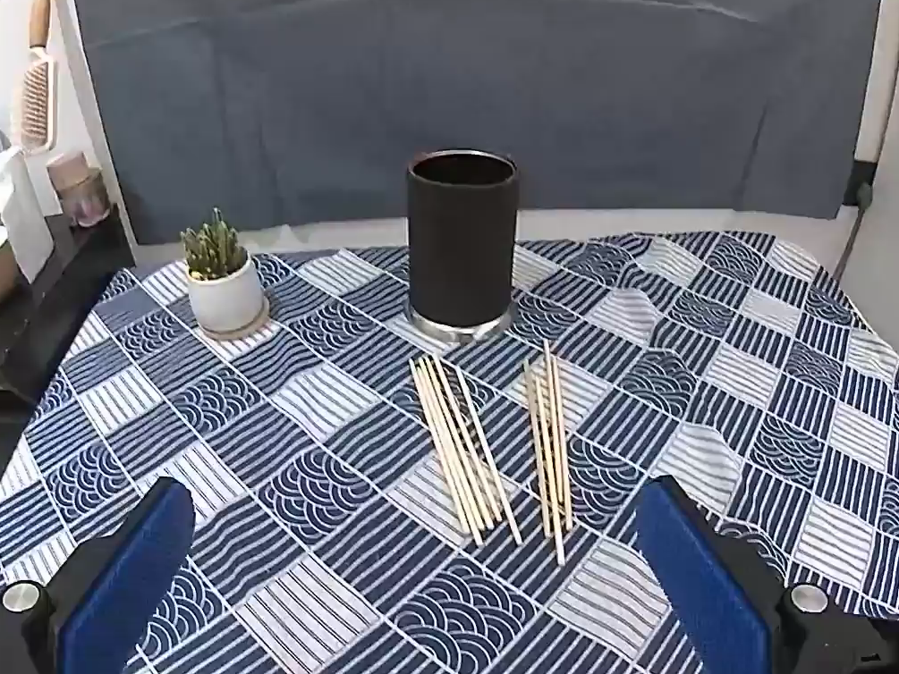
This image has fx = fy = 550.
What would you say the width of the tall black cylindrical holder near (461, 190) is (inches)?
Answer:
Approximately 3.8 inches.
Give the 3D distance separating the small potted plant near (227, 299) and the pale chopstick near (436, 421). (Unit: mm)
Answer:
Roughly 242 millimetres in a straight line.
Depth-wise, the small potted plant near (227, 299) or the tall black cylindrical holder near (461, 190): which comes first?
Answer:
It looks like the tall black cylindrical holder is nearer.
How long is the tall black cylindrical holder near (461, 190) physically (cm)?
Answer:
19.3 centimetres, roughly.
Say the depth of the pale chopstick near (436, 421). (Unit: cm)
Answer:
About 45.9 centimetres from the camera.
